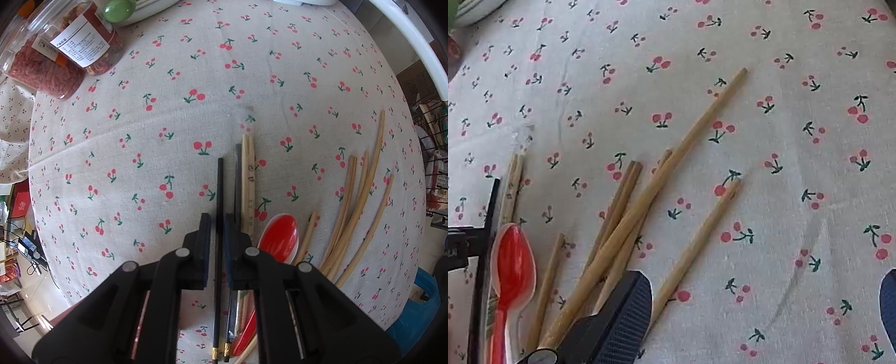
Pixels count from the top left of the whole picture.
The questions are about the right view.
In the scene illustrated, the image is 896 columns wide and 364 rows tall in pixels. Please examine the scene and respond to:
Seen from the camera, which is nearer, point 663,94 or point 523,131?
point 663,94

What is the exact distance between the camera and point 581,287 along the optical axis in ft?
0.767

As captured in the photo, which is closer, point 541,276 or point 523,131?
point 541,276

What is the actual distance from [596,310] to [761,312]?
0.094 metres

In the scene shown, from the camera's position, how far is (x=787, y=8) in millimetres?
259

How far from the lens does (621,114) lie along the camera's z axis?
27.8 cm

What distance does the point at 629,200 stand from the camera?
25.0cm

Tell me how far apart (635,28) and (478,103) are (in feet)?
0.526

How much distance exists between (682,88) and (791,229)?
4.63 inches

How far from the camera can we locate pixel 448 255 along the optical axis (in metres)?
0.188

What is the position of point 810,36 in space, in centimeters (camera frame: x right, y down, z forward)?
(8.6, -9.4, 24.4)

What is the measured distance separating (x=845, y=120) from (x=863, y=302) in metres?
0.102

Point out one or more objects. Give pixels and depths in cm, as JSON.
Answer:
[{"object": "bamboo chopsticks", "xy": [645, 209], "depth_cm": 24.0}, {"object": "red spoon", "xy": [513, 269], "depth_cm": 25.0}]

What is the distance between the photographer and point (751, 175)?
0.226 m

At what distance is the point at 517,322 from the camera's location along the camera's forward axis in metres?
0.240

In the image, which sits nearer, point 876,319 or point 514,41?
point 876,319

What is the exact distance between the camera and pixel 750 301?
0.660 feet

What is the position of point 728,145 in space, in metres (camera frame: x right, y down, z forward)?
(0.033, -0.021, 0.238)
